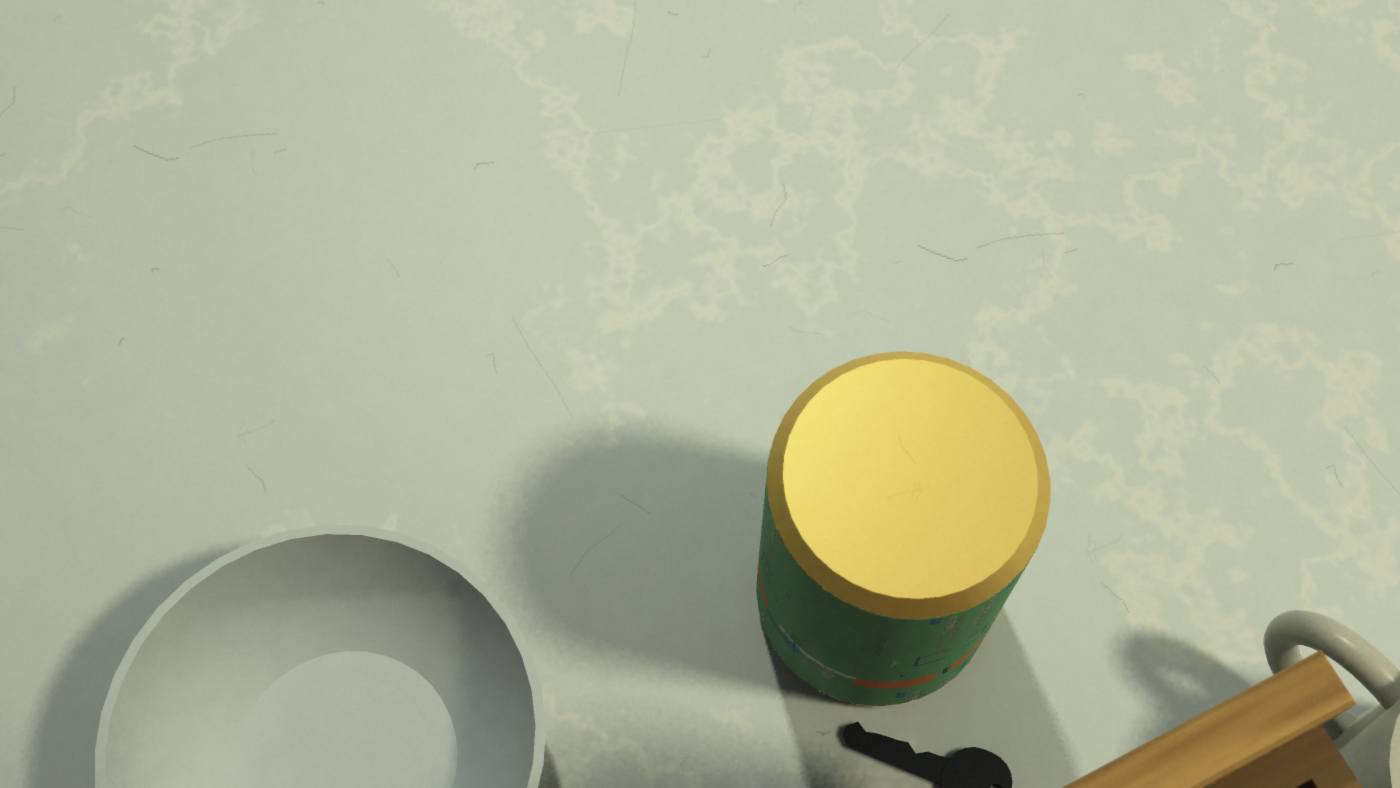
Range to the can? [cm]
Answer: 43.7 cm
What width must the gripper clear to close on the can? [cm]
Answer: 7.1 cm
